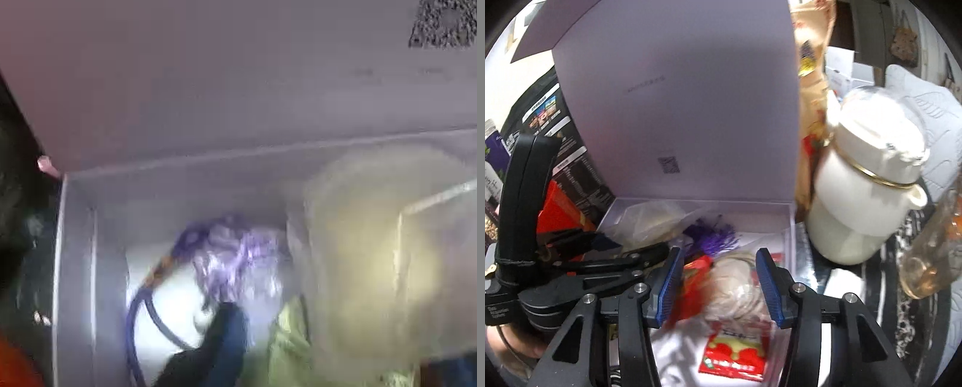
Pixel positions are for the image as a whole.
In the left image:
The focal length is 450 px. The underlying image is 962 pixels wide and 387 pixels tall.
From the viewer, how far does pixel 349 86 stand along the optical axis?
10.4cm

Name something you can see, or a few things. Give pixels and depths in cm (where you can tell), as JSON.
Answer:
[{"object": "purple tassel", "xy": [229, 260], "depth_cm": 14.3}, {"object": "clear zip bag", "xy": [412, 260]}]

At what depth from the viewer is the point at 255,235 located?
0.144 m

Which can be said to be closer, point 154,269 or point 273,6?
point 273,6

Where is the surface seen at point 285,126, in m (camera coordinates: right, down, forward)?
(0.012, -0.017, 0.115)

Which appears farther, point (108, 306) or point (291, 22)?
point (108, 306)

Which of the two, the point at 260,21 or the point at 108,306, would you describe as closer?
the point at 260,21

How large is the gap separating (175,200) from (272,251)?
0.112ft

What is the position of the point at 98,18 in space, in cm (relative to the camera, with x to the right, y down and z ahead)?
(-3.0, -3.5, 8.3)

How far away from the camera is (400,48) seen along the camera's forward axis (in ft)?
0.307

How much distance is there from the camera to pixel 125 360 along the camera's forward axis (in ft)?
0.497

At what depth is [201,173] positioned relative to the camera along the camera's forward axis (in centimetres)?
12.8

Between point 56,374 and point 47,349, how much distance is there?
0.057m

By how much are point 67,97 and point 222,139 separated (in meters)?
0.042

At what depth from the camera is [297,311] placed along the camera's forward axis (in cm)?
10.8

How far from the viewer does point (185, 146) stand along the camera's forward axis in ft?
0.391

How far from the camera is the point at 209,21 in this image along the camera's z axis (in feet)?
0.284
